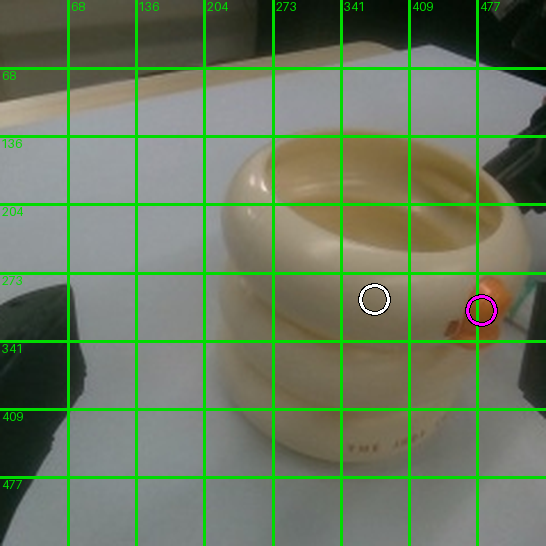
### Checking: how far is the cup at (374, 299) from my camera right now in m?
It's roughly 0.134 m from the lens.

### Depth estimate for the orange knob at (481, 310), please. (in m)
Around 0.134 m.

